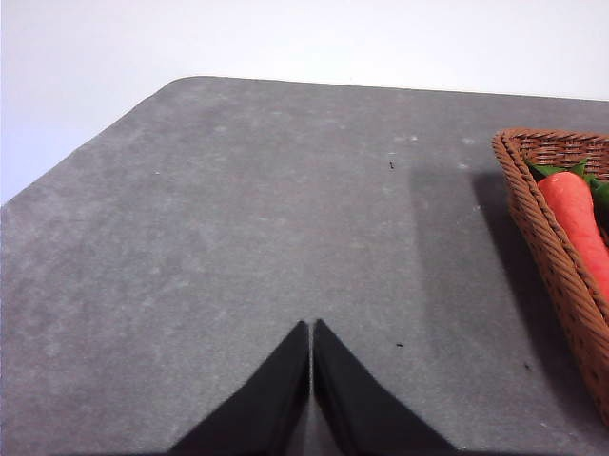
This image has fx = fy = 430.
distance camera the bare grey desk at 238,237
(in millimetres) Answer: 360
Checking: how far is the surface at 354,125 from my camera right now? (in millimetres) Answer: 574
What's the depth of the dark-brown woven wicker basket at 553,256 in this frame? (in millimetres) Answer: 250
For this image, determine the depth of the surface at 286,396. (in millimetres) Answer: 83
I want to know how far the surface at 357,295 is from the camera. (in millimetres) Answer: 306
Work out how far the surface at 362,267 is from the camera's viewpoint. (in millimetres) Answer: 332
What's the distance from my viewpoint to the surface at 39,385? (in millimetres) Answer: 240
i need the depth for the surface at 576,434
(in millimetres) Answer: 224
